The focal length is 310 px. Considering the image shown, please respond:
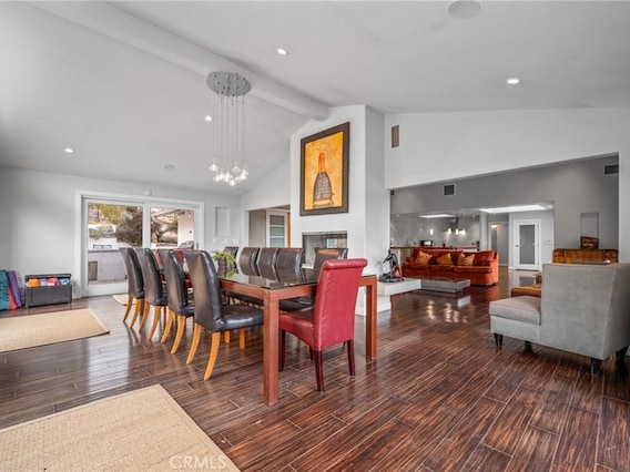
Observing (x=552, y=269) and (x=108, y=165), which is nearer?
(x=552, y=269)

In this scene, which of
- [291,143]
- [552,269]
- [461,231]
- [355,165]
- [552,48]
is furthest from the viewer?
[461,231]

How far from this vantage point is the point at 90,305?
5.27m

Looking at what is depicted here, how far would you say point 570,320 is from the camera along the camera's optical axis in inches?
111

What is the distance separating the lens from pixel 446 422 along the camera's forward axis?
77.3 inches

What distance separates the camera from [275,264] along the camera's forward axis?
422cm

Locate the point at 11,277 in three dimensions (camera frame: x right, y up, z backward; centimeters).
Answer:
(-512, -70, -504)

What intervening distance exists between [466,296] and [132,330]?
5.84 metres

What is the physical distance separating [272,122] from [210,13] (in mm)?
2935

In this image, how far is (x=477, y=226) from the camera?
1367cm

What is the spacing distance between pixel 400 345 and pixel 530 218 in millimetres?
10641

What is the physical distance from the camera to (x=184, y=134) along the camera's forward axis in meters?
5.42

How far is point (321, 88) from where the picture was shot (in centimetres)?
426

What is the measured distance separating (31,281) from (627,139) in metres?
8.36

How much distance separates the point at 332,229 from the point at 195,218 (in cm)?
406

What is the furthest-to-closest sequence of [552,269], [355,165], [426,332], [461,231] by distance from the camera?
[461,231] > [355,165] > [426,332] > [552,269]

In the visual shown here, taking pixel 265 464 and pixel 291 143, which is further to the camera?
pixel 291 143

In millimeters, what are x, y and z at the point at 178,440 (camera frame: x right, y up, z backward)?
(-762, -1136, -1702)

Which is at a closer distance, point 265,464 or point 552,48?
point 265,464

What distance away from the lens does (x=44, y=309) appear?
16.1 ft

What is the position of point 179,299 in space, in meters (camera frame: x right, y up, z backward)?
(-1.32, -0.62, -2.97)

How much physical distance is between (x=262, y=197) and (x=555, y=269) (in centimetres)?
624

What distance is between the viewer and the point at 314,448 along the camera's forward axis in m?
1.69
